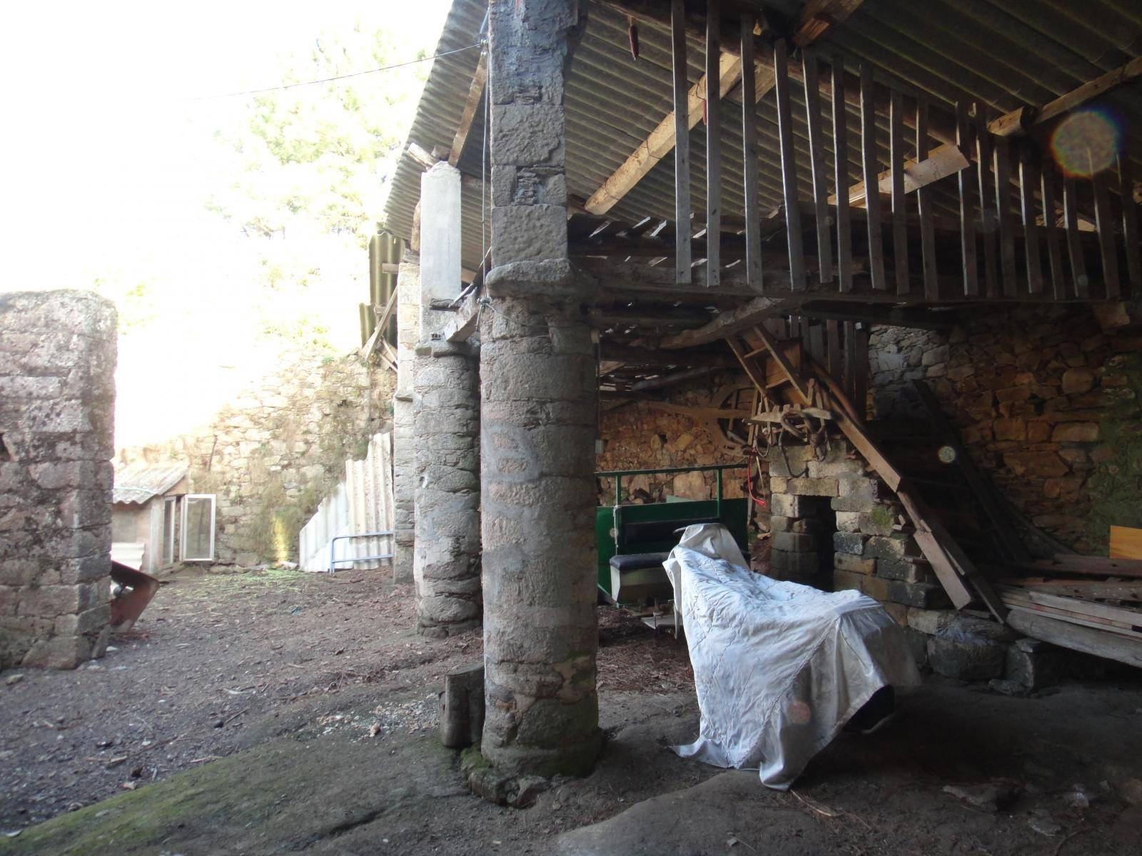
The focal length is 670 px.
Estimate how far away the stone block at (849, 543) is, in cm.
620.3
